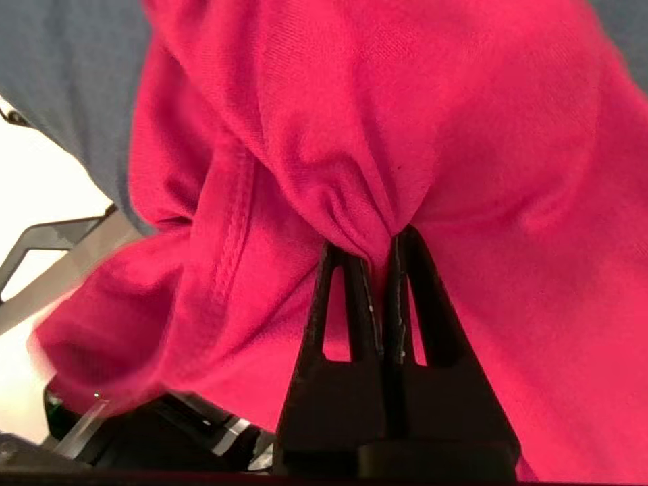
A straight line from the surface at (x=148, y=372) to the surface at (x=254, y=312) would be 5 cm long.
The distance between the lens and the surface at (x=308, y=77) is 10 cm.
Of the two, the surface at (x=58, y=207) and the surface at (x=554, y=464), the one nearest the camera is the surface at (x=554, y=464).
